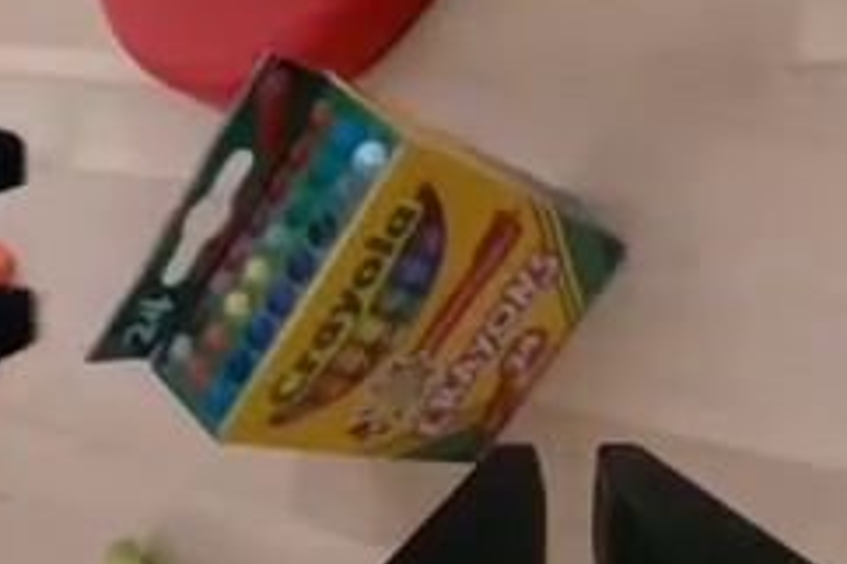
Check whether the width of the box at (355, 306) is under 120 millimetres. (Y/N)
Y

